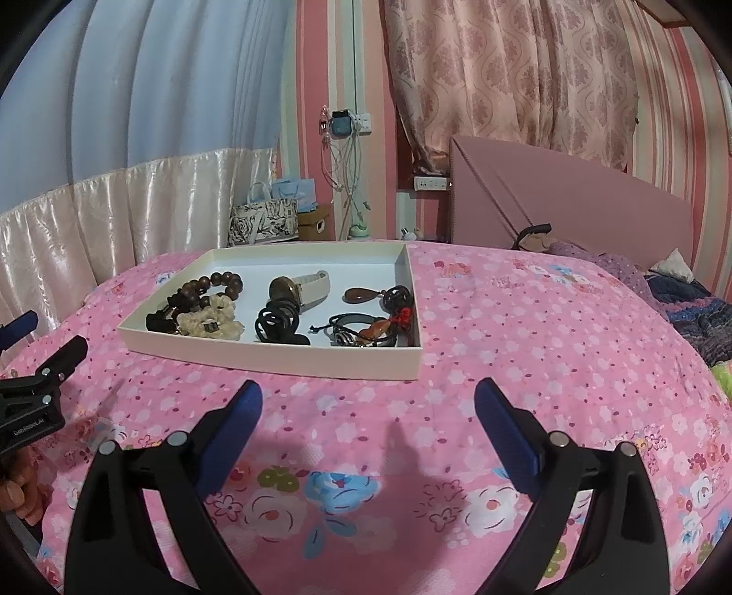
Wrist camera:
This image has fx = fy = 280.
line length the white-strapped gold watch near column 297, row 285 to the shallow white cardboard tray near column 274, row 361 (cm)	9.5
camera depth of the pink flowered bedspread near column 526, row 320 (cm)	27.1
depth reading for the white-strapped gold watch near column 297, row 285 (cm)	28.7
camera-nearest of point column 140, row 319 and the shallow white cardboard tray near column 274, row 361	shallow white cardboard tray near column 274, row 361
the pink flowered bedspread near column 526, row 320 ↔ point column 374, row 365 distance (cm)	17.9
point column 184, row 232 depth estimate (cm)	66.4
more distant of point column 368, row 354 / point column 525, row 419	point column 368, row 354
